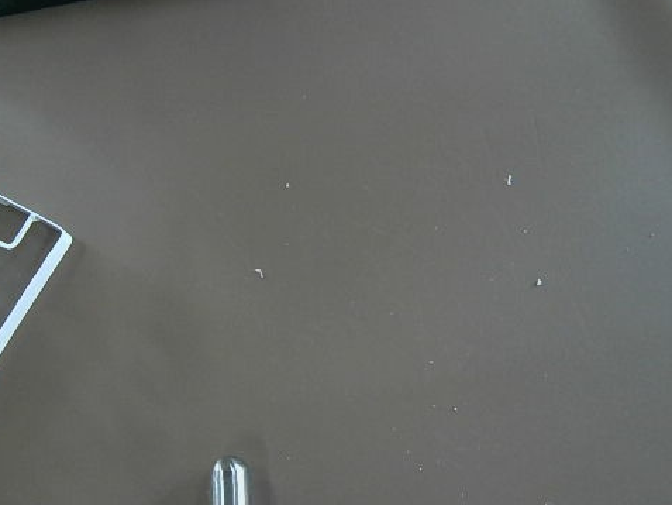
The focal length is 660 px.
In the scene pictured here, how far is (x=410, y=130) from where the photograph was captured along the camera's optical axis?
0.456m

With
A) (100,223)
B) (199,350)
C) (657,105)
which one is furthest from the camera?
(657,105)

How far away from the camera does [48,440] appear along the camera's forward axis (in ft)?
1.274

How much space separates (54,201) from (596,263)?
359mm

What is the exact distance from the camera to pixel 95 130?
45.4 cm

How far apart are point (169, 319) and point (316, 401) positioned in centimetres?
10.7

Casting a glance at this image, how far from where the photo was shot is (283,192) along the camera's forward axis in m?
0.440

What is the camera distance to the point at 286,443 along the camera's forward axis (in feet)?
1.277

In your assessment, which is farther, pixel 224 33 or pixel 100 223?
pixel 224 33

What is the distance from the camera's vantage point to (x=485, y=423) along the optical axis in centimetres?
39.4

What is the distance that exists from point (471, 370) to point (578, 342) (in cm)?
6.9

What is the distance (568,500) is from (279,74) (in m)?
0.333

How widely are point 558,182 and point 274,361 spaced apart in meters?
0.221

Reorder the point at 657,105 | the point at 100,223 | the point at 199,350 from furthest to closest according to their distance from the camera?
the point at 657,105 → the point at 100,223 → the point at 199,350

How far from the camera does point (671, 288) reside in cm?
42.2

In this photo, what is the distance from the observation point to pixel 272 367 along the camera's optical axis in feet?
1.324

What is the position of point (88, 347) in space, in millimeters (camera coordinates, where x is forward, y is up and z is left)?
(406, -60, 157)

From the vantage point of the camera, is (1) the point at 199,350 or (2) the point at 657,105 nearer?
(1) the point at 199,350

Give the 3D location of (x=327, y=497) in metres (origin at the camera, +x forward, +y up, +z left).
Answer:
(0.380, -0.144, 0.005)

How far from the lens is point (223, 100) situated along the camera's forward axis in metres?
0.462

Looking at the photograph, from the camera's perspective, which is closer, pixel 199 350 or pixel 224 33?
pixel 199 350

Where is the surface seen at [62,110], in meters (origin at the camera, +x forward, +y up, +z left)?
(0.459, 0.100, 0.193)

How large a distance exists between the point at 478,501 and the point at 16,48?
1.451 ft
